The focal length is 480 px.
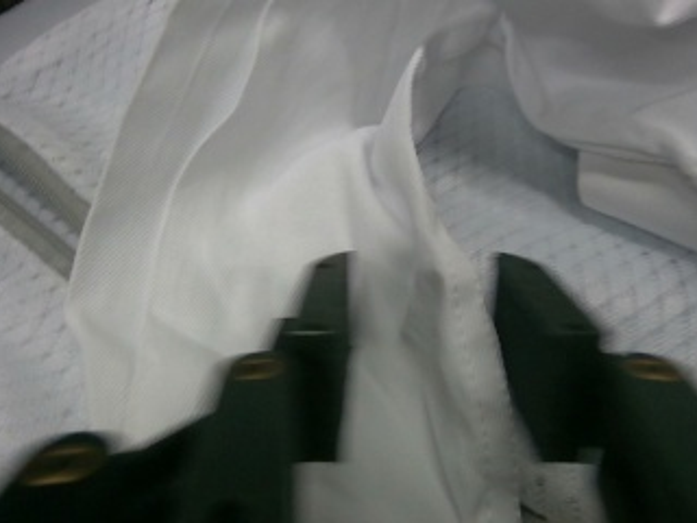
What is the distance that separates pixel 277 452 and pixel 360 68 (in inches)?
5.01

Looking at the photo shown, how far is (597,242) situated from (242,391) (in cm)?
11.2

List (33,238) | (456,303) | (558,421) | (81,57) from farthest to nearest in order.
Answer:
(81,57)
(33,238)
(456,303)
(558,421)

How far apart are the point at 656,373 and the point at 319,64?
0.414ft

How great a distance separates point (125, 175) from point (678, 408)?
133mm

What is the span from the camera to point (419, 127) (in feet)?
0.500

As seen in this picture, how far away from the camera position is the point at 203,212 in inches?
5.37

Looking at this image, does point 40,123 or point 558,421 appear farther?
point 40,123

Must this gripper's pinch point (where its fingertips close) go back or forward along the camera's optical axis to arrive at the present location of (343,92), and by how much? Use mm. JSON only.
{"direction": "forward", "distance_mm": 41}

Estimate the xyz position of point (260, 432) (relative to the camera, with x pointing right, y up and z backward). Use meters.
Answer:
(-0.010, -0.021, -0.058)

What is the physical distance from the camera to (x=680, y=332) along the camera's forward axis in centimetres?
11.0

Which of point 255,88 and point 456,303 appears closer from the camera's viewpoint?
point 456,303

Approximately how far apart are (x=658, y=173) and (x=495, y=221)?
0.145 feet

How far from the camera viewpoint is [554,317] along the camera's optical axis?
0.255 ft

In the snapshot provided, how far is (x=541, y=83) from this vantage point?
13.0cm

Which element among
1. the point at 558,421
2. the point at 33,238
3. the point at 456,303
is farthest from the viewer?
the point at 33,238

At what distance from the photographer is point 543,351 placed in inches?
2.97

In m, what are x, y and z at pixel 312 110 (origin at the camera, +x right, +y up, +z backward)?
(-0.011, 0.048, -0.152)

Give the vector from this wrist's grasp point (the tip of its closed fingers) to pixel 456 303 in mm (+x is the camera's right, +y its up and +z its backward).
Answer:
(4, -2, 18)

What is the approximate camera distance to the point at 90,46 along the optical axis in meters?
0.177

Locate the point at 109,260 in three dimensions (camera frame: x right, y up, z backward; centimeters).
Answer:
(-6.0, 0.0, -12.3)

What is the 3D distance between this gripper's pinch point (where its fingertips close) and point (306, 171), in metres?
0.059

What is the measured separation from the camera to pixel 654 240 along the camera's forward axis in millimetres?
130

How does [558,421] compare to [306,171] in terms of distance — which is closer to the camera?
[558,421]

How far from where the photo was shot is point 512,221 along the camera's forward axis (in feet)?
0.450

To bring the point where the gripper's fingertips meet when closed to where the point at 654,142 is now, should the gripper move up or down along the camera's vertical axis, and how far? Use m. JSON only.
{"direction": "up", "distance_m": 0.036}

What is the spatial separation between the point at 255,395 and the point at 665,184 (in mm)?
117
